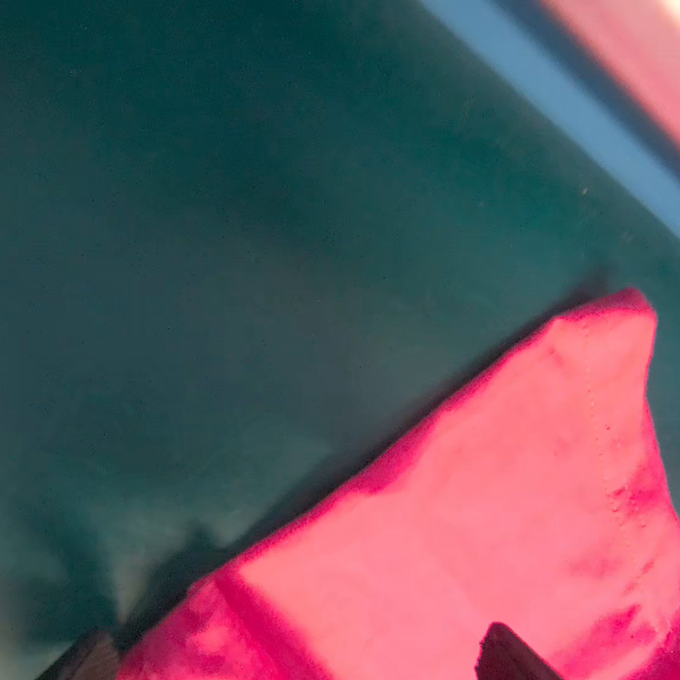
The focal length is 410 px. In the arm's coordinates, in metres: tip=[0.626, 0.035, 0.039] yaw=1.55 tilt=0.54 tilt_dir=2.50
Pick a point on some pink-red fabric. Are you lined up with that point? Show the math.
Pink-red fabric: pixel (510, 519)
Where the gripper would land: (268, 584)
Error right in the image ≈ 0.086 m
Error up in the image ≈ 0.008 m
Image right, in the arm's axes = (cos(yaw), sin(yaw)) = (cos(1.55), sin(1.55)) = (0.021, 1.000)
Image up, in the arm's axes = (-sin(yaw), cos(yaw)) = (-1.000, 0.021)
Move = error right × image right + error up × image up = 0.086 × (0.021, 1.000) + 0.008 × (-1.000, 0.021) = (-0.006, 0.086) m
Target = tip + move = (0.626, 0.035) + (-0.006, 0.086) = (0.620, 0.121) m
Distance to move = √((-0.006)² + 0.086²) = 0.086 m
Lined up (within 0.02 m)? 0.086 ≥ 0.02, so no
